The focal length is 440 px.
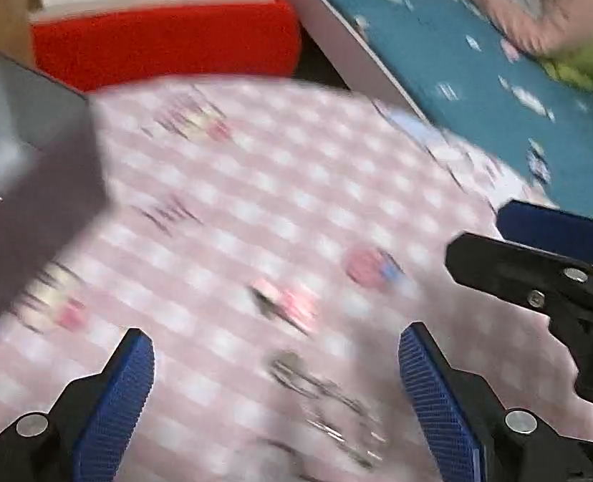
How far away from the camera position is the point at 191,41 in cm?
110.1

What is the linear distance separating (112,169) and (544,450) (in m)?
0.242

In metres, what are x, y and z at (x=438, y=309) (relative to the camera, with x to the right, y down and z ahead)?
(0.077, 0.037, 0.229)

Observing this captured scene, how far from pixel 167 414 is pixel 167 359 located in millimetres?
25

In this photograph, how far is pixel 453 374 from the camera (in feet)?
0.300

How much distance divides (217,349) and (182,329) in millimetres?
18

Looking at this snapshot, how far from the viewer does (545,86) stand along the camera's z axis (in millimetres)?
1079

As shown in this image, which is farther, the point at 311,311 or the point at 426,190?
the point at 426,190

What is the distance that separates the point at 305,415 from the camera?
0.183 meters

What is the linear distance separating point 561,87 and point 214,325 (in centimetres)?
133.9

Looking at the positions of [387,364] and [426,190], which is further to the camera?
[426,190]

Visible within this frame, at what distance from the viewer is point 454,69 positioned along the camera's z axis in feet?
3.180

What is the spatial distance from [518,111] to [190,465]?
41.20 inches

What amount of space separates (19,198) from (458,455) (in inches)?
6.61

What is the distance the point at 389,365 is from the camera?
205 millimetres

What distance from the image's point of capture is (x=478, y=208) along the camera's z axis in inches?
11.04

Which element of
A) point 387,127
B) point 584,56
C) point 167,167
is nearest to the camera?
point 167,167

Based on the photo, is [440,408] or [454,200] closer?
[440,408]

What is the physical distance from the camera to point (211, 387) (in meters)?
0.182

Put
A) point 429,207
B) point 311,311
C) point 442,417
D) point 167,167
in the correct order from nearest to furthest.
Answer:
point 442,417 < point 311,311 < point 167,167 < point 429,207

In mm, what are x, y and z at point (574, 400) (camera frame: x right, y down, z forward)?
(164, 94, 211)

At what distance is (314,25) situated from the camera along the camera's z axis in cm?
117.5

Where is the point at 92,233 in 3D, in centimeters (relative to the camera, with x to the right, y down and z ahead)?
(-10.4, -0.4, 21.1)
